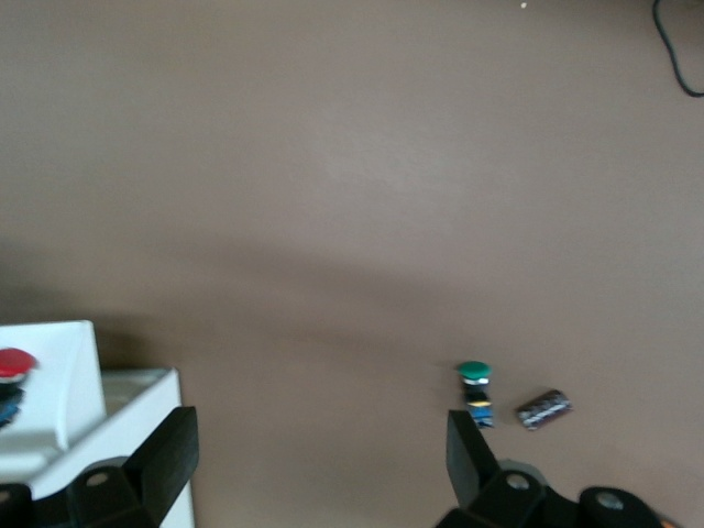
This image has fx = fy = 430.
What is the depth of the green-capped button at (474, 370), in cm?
53.4
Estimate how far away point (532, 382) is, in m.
0.56
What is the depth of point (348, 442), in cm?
58.1
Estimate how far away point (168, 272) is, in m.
0.56
